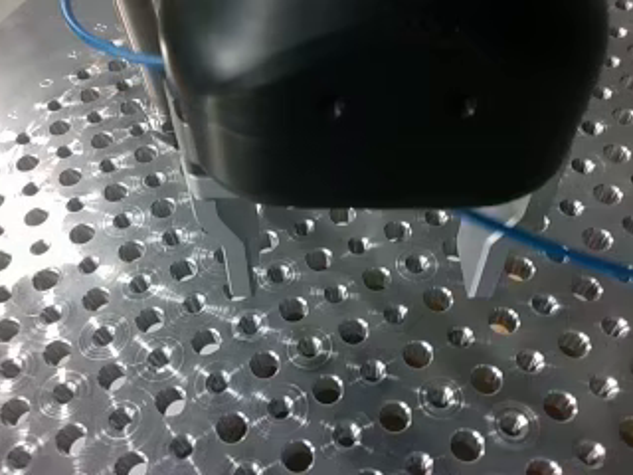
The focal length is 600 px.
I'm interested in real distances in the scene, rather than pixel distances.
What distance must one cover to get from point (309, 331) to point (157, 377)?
4.7cm

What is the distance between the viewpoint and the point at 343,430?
163mm

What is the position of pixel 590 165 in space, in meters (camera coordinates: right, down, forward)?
(0.096, -0.025, 0.212)

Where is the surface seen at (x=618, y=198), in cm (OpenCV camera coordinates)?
(10.1, -1.3, 20.3)

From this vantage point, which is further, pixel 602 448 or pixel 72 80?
pixel 72 80

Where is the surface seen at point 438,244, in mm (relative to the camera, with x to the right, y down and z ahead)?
(40, 2, 197)

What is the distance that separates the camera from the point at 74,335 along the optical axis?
0.609 ft

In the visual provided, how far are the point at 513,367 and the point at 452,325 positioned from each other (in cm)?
2.1

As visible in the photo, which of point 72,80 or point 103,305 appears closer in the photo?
point 103,305

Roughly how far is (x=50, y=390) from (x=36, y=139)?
0.109 metres

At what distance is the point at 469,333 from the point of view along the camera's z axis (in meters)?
0.177

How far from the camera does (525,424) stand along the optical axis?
16.1cm

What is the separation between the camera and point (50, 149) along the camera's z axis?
23.4cm

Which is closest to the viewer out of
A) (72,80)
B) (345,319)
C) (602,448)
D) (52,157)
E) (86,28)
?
(602,448)

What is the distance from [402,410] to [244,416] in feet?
0.145

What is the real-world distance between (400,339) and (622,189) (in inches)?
3.77

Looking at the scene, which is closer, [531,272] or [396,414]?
[396,414]

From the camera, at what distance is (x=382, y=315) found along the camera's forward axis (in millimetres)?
183

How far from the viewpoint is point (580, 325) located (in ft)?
0.580

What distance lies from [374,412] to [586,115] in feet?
0.460

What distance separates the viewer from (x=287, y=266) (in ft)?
0.642

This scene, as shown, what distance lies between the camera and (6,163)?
231mm

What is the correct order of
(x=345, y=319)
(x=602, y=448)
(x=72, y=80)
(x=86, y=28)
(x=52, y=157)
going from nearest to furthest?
(x=602, y=448) → (x=345, y=319) → (x=52, y=157) → (x=72, y=80) → (x=86, y=28)
